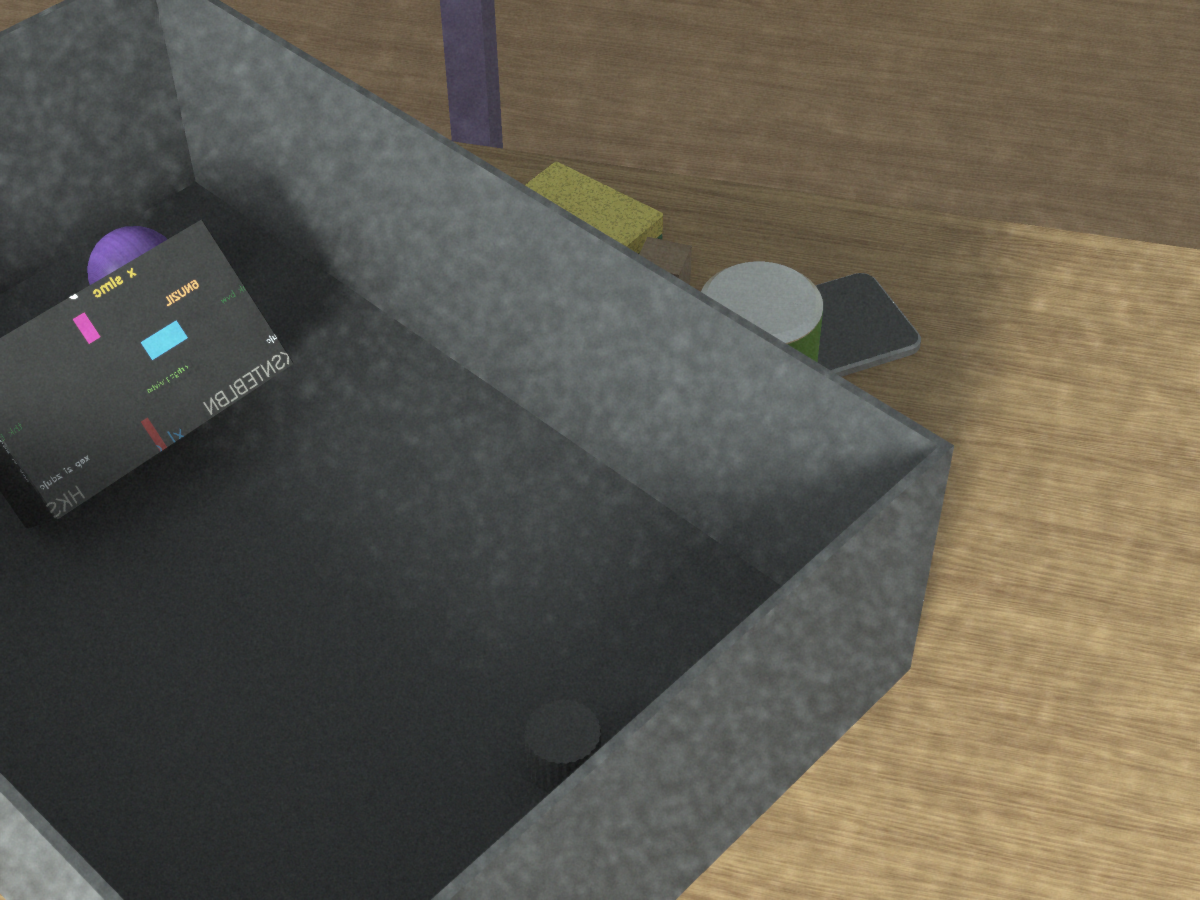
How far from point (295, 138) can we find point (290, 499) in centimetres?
22.5

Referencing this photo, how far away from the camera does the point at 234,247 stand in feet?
3.832

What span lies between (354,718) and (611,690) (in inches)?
5.20

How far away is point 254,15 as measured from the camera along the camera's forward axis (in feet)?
9.769

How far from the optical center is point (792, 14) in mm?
2966

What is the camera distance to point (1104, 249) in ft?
3.818

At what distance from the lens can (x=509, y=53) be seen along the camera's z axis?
2.897 m

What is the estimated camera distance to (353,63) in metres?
2.881

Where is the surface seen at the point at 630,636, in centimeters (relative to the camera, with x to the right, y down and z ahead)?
(1.6, 9.9, 94.9)

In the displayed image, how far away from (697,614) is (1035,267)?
1.188 ft

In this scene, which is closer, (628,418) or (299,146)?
(628,418)

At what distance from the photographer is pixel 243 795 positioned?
884mm

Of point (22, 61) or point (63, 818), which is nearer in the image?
point (63, 818)

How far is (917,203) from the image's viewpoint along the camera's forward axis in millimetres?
2628

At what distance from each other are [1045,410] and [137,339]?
52.5 cm

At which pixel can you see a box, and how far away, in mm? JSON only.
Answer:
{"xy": [126, 372], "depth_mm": 977}

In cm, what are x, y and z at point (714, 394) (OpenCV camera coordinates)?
(5.8, -2.8, 91.7)

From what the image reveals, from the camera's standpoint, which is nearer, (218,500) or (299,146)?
(218,500)
